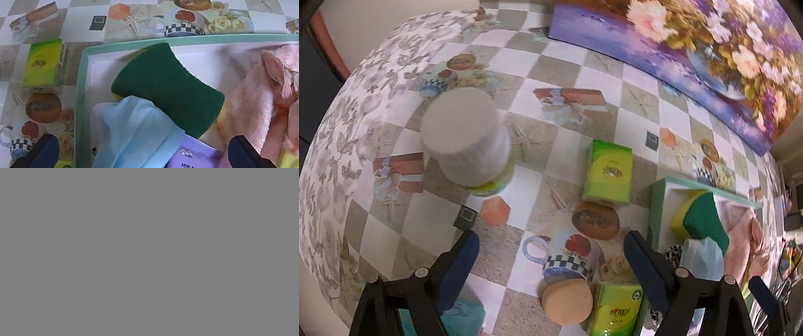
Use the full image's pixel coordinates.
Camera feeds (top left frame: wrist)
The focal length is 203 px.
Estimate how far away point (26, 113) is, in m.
0.220
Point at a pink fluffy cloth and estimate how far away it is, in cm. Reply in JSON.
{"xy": [270, 108], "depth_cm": 15.0}
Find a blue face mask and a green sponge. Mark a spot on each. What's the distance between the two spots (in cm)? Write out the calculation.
Blue face mask: at (135, 151), depth ≈ 13.4 cm
Green sponge: at (168, 88), depth ≈ 18.6 cm
Difference in the image plane ≈ 5.0 cm
Depth difference = 18.6 - 13.4 = 5.2 cm
Distance = √(difference in the image plane² + depth difference²) = √(5.0² + 5.2²) = 7.2 cm
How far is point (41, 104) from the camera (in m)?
0.224
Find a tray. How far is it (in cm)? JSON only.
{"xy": [80, 108], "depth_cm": 19.3}
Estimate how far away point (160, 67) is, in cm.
19.6
